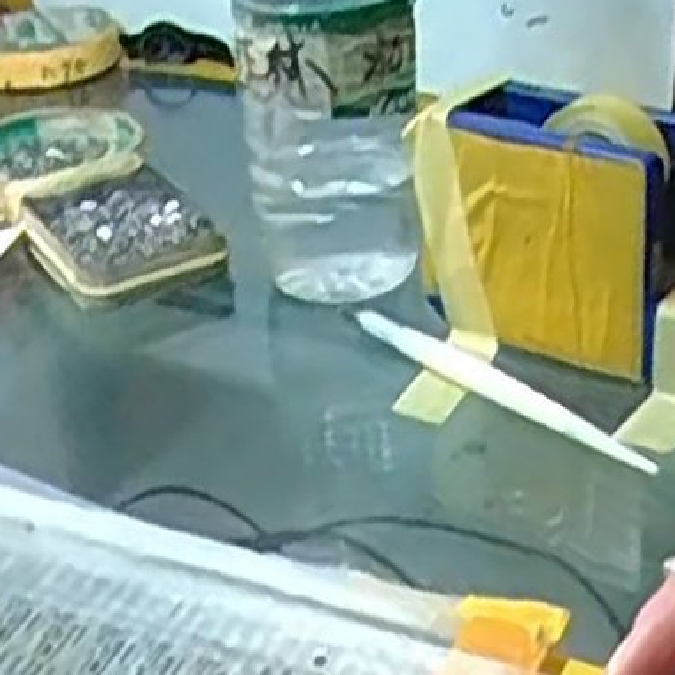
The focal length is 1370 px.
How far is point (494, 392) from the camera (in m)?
0.450
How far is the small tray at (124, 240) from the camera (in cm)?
56.1
